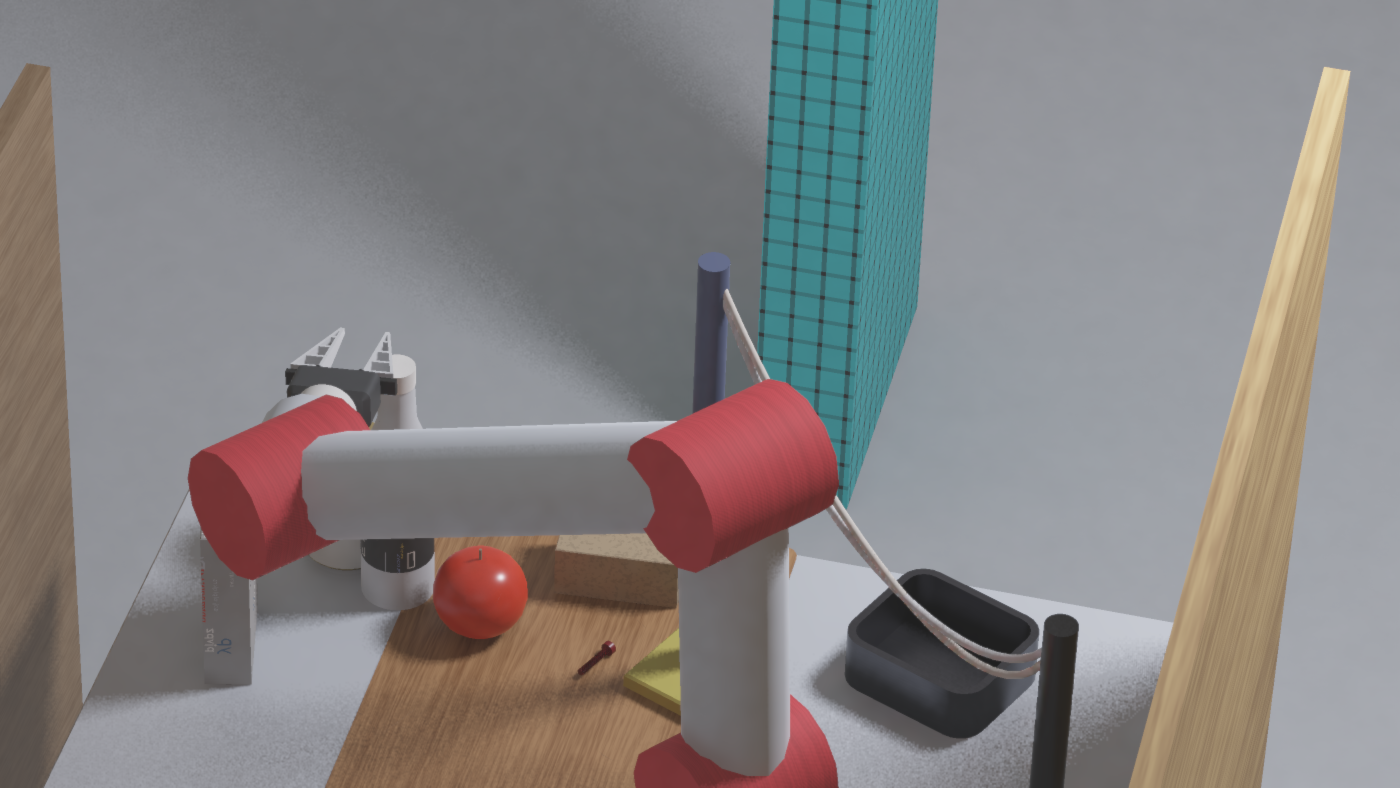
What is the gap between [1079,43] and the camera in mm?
6749

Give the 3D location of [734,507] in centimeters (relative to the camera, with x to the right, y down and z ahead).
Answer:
(2.4, 8.0, 404.0)

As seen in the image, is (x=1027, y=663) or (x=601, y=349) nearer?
(x=1027, y=663)

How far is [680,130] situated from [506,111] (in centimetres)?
20.3

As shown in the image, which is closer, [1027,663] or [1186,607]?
[1186,607]

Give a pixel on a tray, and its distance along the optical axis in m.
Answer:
[929, 668], 4.628 m

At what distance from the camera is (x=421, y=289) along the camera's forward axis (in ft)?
20.817

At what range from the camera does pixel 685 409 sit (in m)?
6.195

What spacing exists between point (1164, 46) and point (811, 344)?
0.985 metres

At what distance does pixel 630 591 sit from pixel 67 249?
6.084 feet

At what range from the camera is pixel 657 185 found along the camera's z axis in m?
6.507

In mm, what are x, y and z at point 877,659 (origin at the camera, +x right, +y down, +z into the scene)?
(142, 212, 4574)

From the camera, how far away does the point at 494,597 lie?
181.04 inches

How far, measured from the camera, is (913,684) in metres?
4.562

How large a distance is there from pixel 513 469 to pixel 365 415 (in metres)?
0.264

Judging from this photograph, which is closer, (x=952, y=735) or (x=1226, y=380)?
(x=952, y=735)

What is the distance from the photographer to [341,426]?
425.6 centimetres

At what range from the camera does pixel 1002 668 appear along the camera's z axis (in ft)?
14.971
